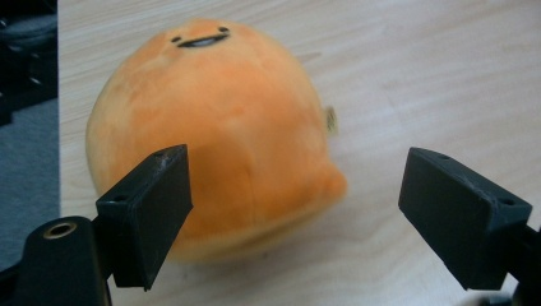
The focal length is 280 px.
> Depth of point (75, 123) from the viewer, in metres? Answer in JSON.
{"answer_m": 0.241}
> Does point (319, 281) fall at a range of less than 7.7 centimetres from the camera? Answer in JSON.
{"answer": false}
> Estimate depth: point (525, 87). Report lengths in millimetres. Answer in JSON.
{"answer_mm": 224}
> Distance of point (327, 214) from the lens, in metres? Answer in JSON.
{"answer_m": 0.193}
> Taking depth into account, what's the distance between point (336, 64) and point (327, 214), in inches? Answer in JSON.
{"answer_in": 5.3}
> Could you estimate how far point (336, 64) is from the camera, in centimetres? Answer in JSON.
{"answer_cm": 24.5}
